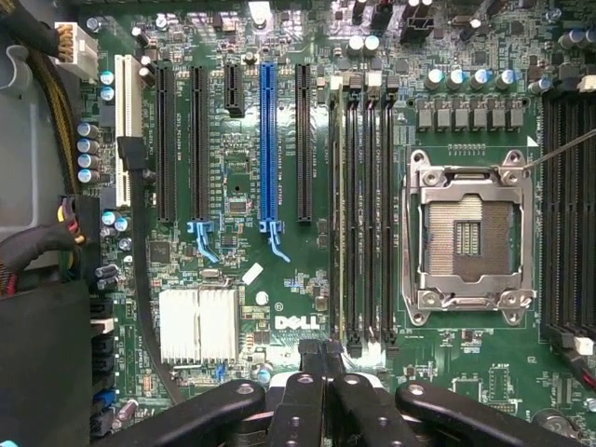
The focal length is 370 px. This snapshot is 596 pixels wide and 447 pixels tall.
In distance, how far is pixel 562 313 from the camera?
0.211 m

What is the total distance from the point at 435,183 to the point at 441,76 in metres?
0.061

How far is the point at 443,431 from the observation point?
93mm

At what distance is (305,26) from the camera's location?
8.50 inches

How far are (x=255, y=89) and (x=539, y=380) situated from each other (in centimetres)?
24.2

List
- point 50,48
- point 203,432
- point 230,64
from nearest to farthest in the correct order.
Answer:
point 203,432
point 50,48
point 230,64

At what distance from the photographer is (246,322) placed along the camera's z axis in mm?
220

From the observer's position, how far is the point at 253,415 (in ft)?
0.311

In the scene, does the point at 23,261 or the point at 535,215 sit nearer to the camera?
the point at 23,261

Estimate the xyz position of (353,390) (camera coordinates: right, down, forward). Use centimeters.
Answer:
(1.6, 4.6, 10.2)

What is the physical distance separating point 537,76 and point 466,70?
42 mm

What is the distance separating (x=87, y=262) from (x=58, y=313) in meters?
0.040

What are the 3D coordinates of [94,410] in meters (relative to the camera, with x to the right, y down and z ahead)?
(-0.116, 0.104, 0.208)

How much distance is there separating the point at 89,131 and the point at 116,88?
0.032 meters

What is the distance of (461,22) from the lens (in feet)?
0.693

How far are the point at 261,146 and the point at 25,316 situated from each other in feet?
0.454

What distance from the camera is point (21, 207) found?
0.186 m

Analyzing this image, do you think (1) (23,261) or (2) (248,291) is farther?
(2) (248,291)

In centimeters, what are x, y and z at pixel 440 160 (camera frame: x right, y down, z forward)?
(8.4, -4.0, 21.5)

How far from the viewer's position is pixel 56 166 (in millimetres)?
210

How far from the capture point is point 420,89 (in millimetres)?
214

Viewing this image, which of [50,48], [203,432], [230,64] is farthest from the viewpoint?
[230,64]

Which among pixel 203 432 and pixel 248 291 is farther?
pixel 248 291
